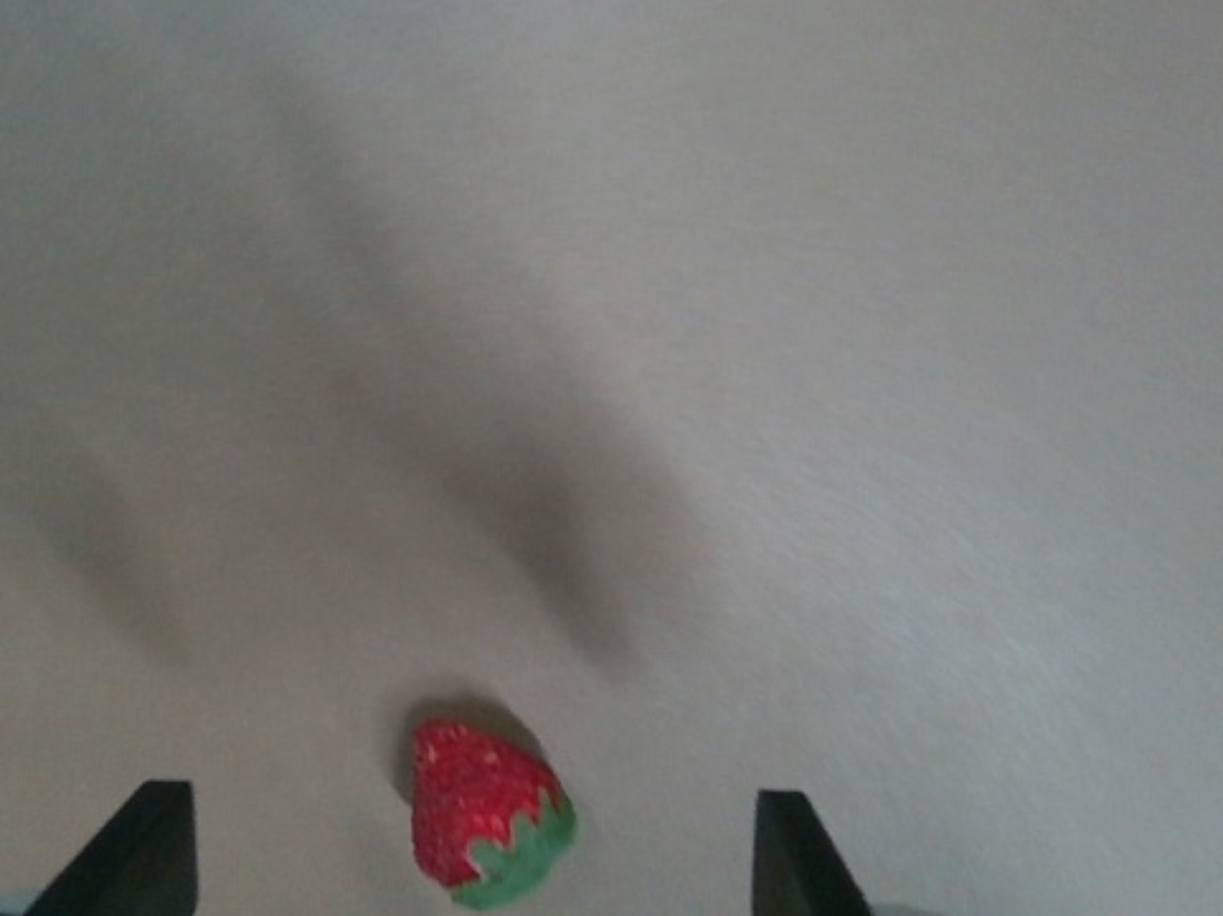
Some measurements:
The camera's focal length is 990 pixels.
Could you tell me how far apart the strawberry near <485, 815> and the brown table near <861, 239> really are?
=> 12.9 centimetres
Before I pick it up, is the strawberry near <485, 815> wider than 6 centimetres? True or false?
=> False
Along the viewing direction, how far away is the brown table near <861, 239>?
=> 18.2 centimetres
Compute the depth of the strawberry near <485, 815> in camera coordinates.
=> 18.7 centimetres
